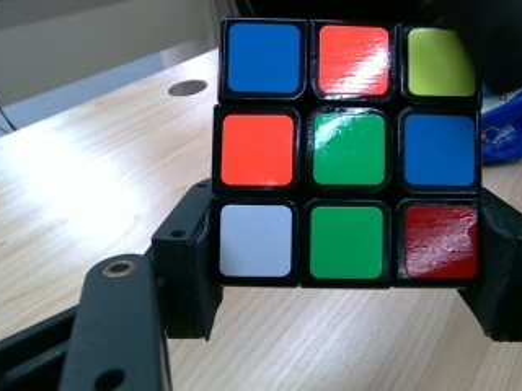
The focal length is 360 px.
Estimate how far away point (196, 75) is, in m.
0.47
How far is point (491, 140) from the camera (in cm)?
26.4
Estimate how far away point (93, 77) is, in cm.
144.9
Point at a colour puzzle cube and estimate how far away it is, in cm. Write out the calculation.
Location: (348, 155)
Opposite edges: (212, 151), (480, 157)
Span in the image = √((480 − 212)² + (157 − 151)²) = 268 px
True span ≈ 6.0 cm
Depth = focal length × true span / span in the image = 360 × 6.0 / 268 = 8.1 cm
